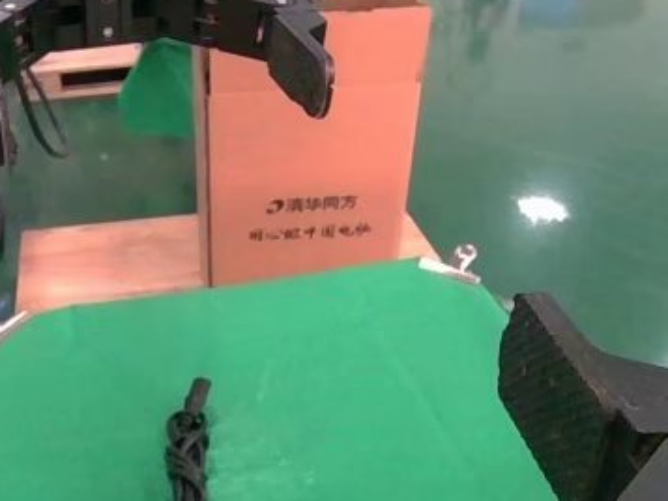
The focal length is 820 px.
> Estimate how far from the lens the spot at pixel (x=509, y=174) is. Write numbers in words.
two hundred seventy-four centimetres
> From the camera's point of view, is the spot at pixel (x=360, y=195) or the spot at pixel (x=120, y=314) farther away?
the spot at pixel (x=360, y=195)
> Camera distance of the spot at pixel (x=109, y=374)? Write numbers in words.
eighty-six centimetres
> How far away from the viewer does the spot at pixel (x=274, y=165) sit? Write numbers in words.
one hundred sixty-six centimetres
